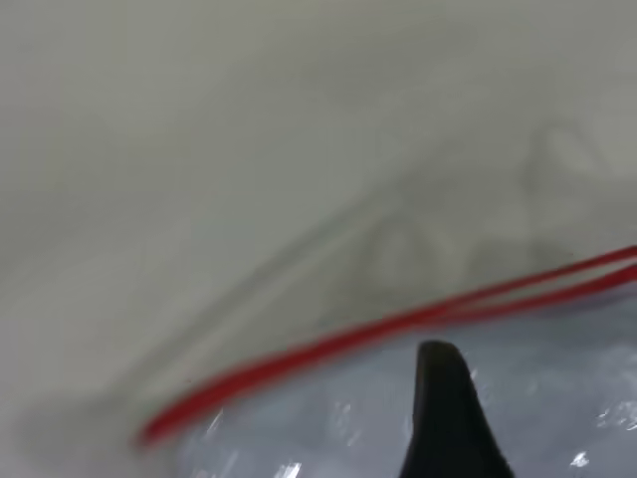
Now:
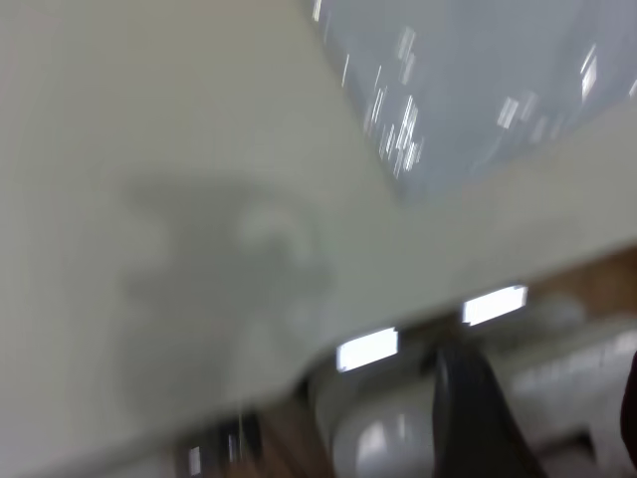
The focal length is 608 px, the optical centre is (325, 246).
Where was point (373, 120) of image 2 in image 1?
out of view
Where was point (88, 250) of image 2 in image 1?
out of view
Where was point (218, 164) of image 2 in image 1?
out of view
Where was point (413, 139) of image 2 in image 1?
out of view
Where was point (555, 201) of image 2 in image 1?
out of view
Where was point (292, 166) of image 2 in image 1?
out of view
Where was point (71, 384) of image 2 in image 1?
out of view
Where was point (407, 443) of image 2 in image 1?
out of view
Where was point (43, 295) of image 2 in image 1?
out of view
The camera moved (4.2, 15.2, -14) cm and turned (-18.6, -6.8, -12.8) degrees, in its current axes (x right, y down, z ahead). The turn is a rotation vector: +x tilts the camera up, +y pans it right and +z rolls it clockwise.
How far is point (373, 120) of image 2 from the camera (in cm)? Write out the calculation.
In image 1: out of view, so can't triangulate
Estimated depth ≈ 52.2 cm
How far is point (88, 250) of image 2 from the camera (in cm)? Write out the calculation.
In image 1: out of view, so can't triangulate
Estimated depth ≈ 49.0 cm
